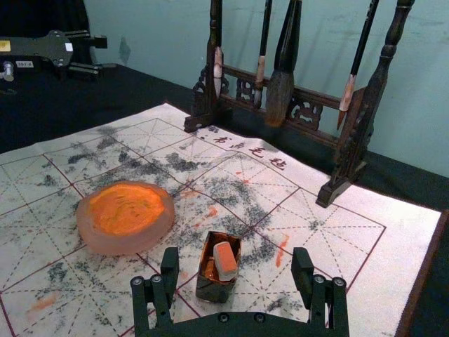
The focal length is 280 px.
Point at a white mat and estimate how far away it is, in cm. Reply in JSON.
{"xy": [407, 210], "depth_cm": 30.1}
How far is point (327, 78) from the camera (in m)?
0.433
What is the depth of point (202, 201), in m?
0.308
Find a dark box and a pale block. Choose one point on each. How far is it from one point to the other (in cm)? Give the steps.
Dark box: pixel (213, 289), depth: about 19.6 cm
Pale block: pixel (229, 268), depth: about 17.2 cm
Gap in the image plane: about 2.6 cm
Depth gap = 19.6 - 17.2 = 2.4 cm
Straight-line distance = sqrt(gap in the image plane^2 + depth gap^2) = sqrt(2.6^2 + 2.4^2) = 3.5 cm
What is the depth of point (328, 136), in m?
0.330
